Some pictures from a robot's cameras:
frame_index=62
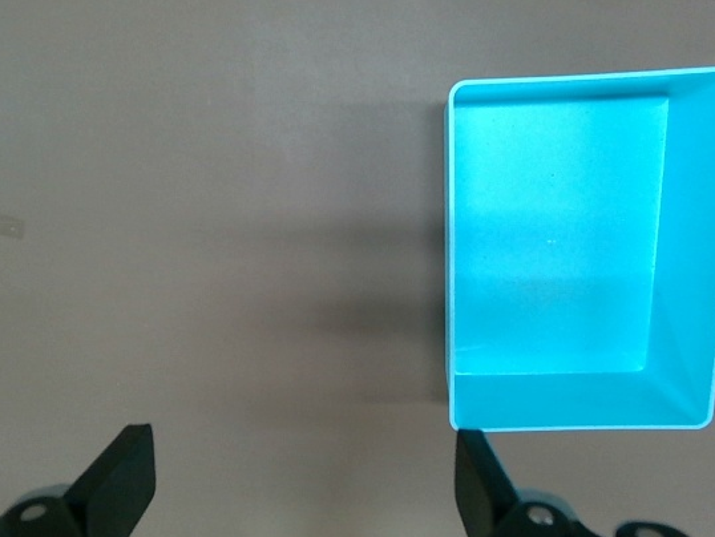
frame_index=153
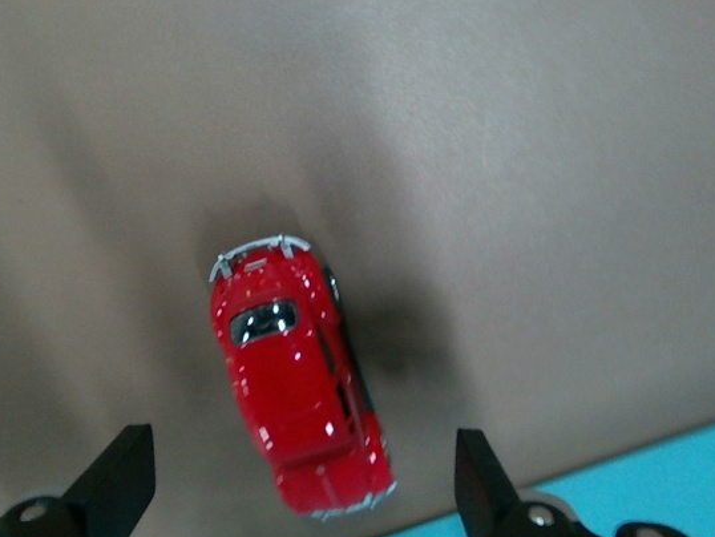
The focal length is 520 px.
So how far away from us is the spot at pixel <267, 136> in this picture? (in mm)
190 millimetres
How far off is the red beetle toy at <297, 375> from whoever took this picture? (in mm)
163 millimetres
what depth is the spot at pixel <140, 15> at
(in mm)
180 millimetres
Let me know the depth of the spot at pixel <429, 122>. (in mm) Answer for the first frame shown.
523 millimetres
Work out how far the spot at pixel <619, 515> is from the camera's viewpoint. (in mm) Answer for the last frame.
216 millimetres
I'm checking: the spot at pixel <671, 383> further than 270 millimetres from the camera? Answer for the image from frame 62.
yes
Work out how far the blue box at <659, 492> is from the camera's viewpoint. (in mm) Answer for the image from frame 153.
215 millimetres
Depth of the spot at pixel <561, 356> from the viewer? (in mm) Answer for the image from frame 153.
207 millimetres
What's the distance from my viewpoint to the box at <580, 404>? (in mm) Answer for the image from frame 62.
534 millimetres
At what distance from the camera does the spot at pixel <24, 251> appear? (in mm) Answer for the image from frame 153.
201 millimetres
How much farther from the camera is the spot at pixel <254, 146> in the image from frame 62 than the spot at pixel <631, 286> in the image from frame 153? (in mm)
334 millimetres
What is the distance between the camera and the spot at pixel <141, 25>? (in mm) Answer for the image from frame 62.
507 millimetres
